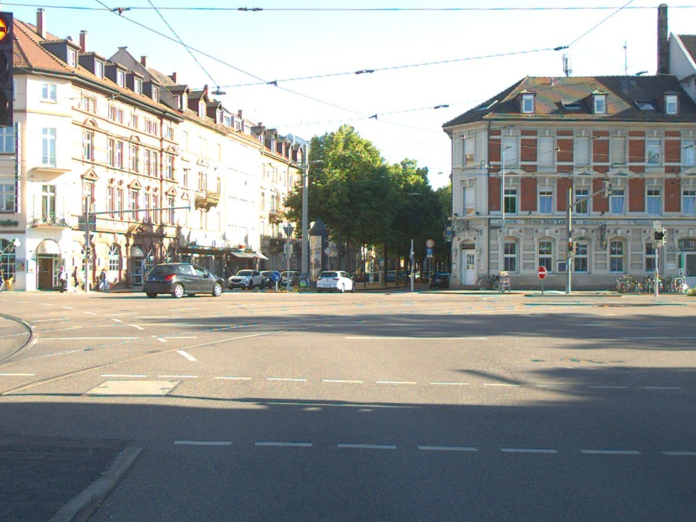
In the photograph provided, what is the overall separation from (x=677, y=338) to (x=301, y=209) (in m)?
52.8

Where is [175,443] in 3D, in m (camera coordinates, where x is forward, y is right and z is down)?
(7.02, -1.45, 1.47)

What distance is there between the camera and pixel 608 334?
60.4ft

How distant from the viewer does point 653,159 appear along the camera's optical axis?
5952 cm

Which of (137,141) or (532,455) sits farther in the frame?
(137,141)

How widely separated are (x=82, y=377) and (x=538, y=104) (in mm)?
53741

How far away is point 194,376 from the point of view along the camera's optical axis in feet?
34.6

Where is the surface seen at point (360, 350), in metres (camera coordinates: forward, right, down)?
(14.46, 0.21, 1.47)

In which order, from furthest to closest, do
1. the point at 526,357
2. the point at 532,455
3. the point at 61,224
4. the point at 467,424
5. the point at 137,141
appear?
the point at 137,141 → the point at 61,224 → the point at 526,357 → the point at 467,424 → the point at 532,455

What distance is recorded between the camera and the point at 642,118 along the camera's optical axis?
58443 millimetres

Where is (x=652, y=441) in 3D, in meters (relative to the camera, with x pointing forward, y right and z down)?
(7.55, 2.70, 1.52)

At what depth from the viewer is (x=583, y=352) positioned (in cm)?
1476

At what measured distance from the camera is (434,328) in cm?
1949

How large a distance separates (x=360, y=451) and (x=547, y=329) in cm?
1302

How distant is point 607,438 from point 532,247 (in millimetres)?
51980

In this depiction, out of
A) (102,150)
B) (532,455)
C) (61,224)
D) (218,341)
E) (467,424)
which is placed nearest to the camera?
(532,455)

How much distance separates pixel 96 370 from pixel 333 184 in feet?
184

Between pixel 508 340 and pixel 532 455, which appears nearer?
pixel 532 455

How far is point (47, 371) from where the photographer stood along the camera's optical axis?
35.5 feet

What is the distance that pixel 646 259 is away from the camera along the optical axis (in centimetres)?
6347

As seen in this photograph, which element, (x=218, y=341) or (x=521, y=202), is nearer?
(x=218, y=341)

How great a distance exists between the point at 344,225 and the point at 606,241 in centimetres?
2413

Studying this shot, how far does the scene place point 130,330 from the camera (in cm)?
1779
